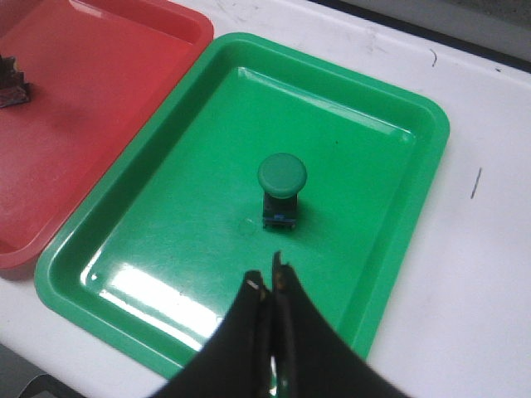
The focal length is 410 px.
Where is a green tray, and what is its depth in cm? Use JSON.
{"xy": [146, 264], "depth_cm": 35.5}
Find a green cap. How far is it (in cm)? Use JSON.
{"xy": [283, 172], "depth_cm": 31.3}
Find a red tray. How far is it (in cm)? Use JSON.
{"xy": [102, 61], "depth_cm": 46.6}
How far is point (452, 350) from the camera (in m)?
0.324
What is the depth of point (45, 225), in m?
0.343
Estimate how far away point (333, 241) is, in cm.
36.4
